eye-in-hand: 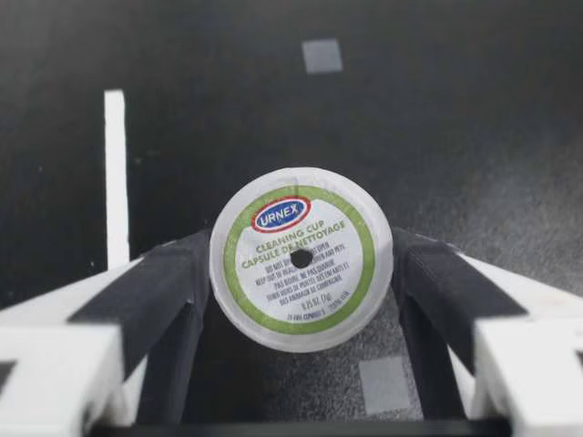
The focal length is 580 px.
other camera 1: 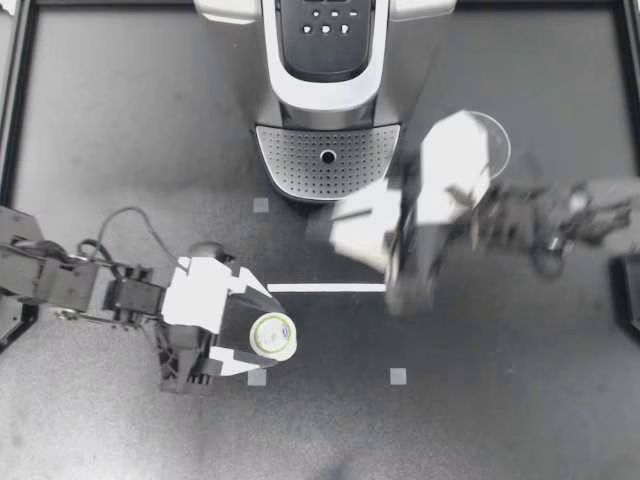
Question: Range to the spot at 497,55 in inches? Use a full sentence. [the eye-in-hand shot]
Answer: The z-distance from the camera to the spot at 497,55 is 11.5 inches.

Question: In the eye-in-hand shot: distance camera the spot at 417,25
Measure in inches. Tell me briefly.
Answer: The depth of the spot at 417,25 is 11.6 inches.

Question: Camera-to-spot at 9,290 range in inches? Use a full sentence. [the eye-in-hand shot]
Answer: Measured from the camera, the spot at 9,290 is 9.5 inches away.

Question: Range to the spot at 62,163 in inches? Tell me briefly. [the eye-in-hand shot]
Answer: The depth at the spot at 62,163 is 10.3 inches.

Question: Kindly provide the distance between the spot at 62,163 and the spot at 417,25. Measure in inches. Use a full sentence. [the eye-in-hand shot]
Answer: As the crow flies, the spot at 62,163 to the spot at 417,25 is 7.3 inches.

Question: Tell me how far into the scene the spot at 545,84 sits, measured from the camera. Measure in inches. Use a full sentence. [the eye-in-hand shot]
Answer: The distance between the camera and the spot at 545,84 comes out to 11.3 inches.

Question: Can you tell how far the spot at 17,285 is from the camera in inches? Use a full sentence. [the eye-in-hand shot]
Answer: Relative to the camera, the spot at 17,285 sits at a depth of 9.5 inches.

